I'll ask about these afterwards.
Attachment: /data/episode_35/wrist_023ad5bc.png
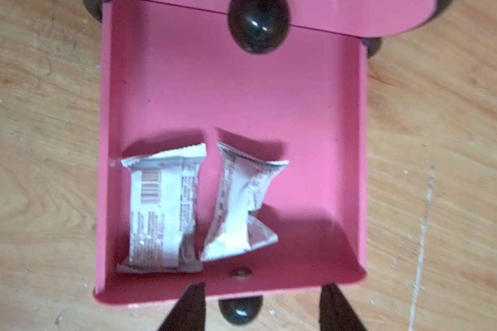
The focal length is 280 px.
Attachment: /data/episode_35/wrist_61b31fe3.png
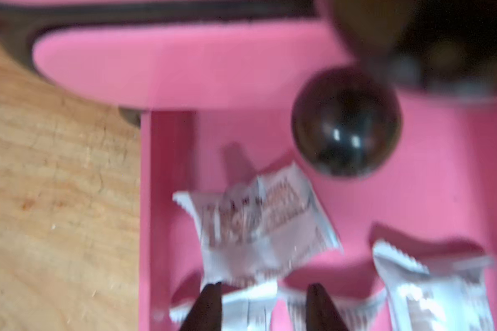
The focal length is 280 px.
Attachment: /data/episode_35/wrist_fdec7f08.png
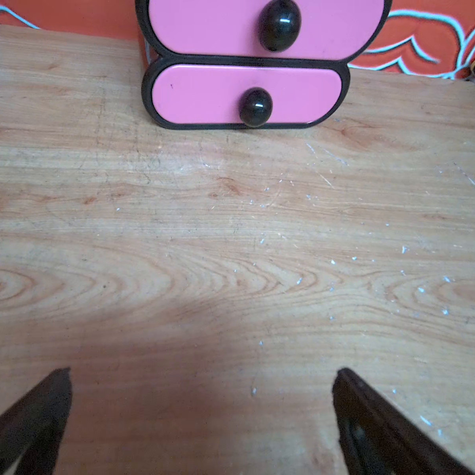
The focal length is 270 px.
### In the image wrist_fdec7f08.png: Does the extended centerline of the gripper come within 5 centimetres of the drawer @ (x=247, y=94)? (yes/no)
No

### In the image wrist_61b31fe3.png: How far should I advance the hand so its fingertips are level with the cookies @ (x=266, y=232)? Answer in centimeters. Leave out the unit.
4.4

